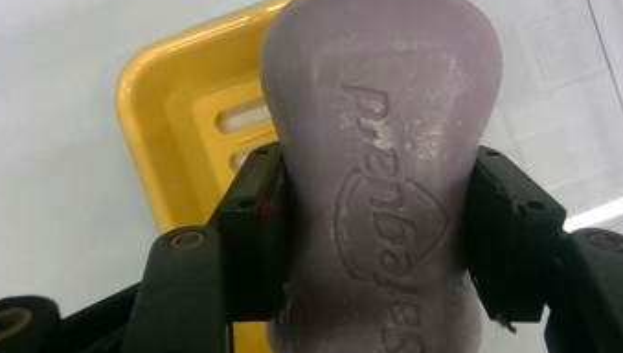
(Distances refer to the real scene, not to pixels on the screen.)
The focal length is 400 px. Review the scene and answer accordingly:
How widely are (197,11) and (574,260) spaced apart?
164 millimetres

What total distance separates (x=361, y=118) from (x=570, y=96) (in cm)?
13.6

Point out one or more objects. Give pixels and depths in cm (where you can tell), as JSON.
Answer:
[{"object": "clear lid", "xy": [574, 79]}, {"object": "yellow soap dish", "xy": [168, 96], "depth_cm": 15.2}, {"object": "purple bar", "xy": [379, 170], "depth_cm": 7.5}]

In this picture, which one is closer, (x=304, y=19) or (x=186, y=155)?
(x=304, y=19)

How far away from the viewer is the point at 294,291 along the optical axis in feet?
0.27

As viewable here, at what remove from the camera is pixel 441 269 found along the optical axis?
0.08 meters

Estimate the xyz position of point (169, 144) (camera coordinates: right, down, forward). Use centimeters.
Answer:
(-5.2, -1.2, 15.0)

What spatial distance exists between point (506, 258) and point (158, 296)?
0.06 m

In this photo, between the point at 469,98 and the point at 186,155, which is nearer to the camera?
the point at 469,98

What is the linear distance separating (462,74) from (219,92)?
0.11m

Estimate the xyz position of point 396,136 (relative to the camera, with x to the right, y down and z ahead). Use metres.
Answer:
(0.016, -0.007, 0.073)

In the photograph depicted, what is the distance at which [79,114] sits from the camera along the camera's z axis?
7.02 inches

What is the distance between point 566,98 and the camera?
162mm

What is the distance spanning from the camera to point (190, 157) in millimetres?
157

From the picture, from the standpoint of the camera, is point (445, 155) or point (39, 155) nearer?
point (445, 155)

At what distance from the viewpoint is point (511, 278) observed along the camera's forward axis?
2.77 inches

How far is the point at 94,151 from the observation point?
17.9 centimetres

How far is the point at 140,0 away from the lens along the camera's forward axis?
17.1 centimetres
